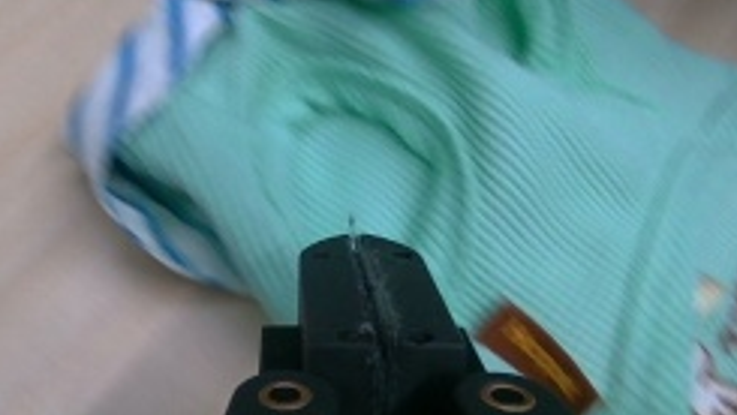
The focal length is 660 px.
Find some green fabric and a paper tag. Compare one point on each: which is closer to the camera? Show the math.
Green fabric: pixel (615, 181), depth ≈ 16.9 cm
Paper tag: pixel (515, 338), depth ≈ 14.6 cm
Compare the depths: 14.6 < 16.9
Answer: paper tag
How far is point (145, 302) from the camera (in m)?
0.159
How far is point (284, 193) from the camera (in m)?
0.133
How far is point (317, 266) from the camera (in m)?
0.092
